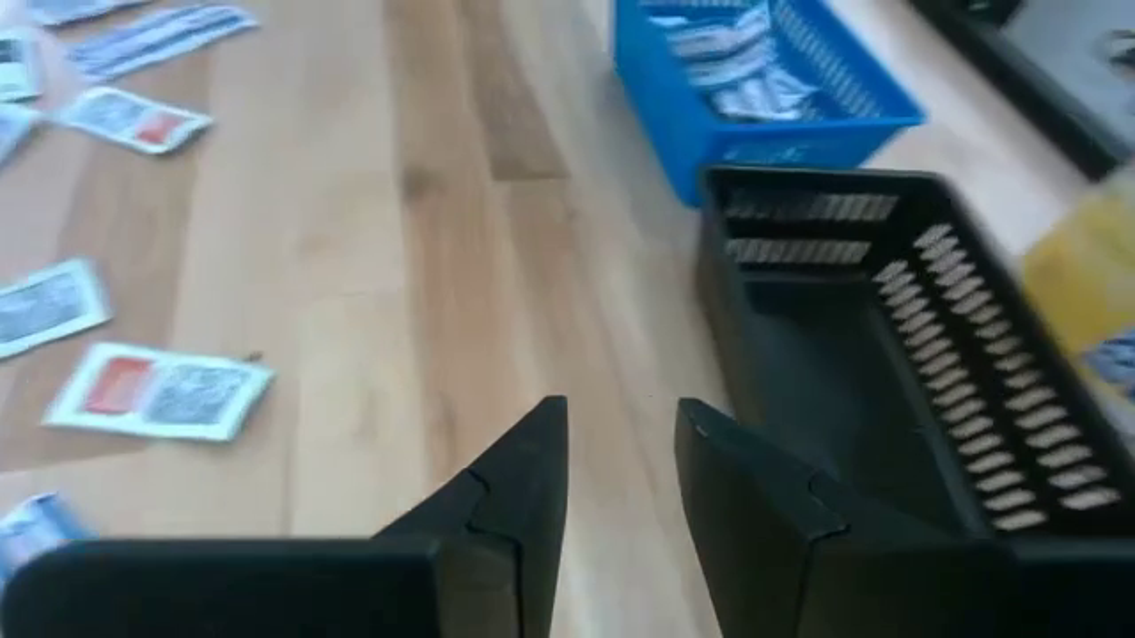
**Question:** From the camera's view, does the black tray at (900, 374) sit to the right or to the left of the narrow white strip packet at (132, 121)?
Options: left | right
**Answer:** right

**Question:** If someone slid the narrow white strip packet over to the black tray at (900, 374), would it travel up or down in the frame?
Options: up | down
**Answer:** down

